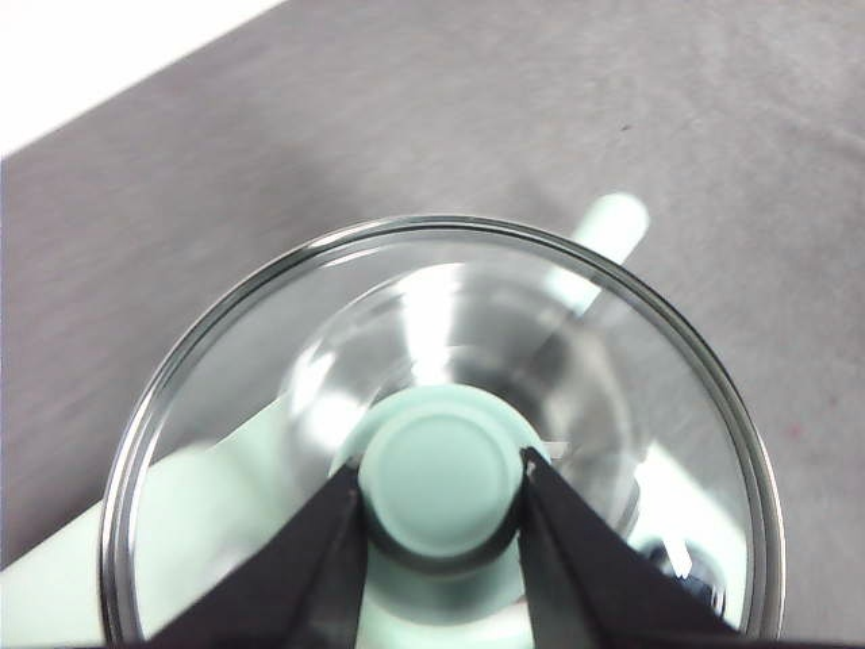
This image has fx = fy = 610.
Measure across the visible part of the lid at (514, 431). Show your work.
Actual size ≈ 15.7 cm
Endpoints: (127, 431), (753, 431)
Size in pixels = 753 − 127 = 626 px
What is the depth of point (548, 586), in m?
0.096
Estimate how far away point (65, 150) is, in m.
0.482
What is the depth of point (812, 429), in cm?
40.5
